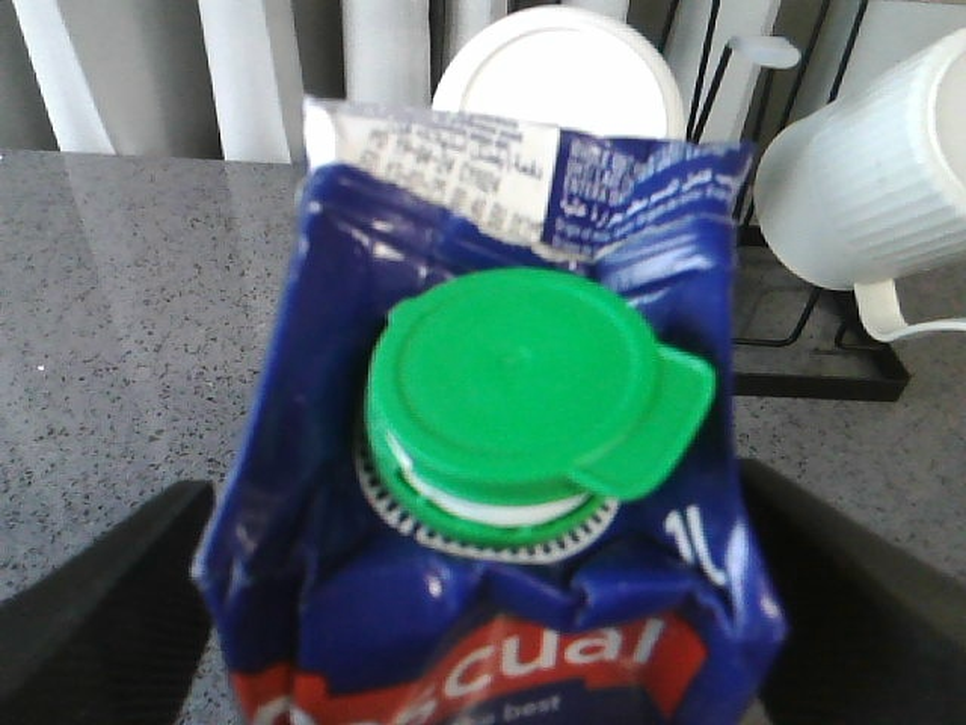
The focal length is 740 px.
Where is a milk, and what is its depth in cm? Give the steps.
Position in the image: (498, 423)
Edge pixels: (249, 415), (728, 415)
Span in the image = 728 - 249 = 479 px
Physical span ≈ 5.0 cm
Depth = focal length × physical span / span in the image = 740 × 5.0 / 479 = 7.7 cm
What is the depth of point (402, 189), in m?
0.095
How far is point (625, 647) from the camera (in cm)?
7.9
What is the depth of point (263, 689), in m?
0.071
